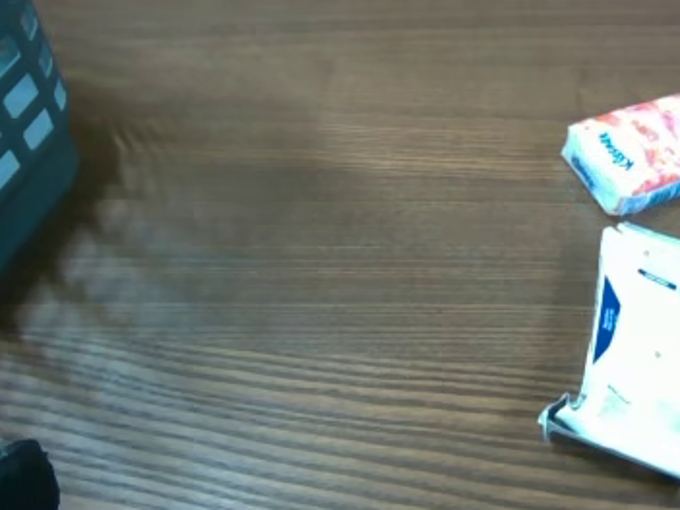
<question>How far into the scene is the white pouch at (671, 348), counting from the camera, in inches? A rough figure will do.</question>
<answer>10 inches.</answer>
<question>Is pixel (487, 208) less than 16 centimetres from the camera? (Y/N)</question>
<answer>N.</answer>
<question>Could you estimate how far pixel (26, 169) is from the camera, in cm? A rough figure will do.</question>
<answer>33 centimetres.</answer>
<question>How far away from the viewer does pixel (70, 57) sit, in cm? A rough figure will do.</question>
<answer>46 centimetres.</answer>
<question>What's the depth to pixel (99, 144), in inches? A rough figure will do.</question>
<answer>16 inches.</answer>
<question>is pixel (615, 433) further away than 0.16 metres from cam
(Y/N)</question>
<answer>Y.</answer>
